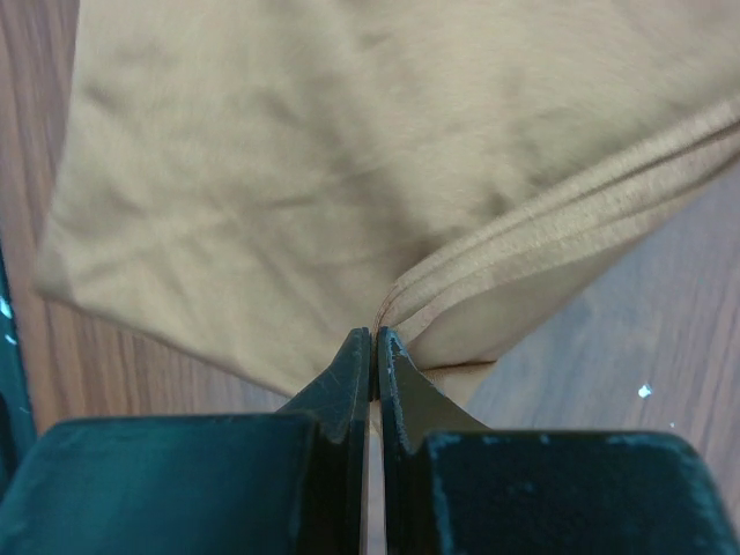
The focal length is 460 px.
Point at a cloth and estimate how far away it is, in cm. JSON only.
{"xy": [291, 172], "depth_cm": 18.0}
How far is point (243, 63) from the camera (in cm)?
16.8
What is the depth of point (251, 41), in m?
0.165
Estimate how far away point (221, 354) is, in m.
0.204
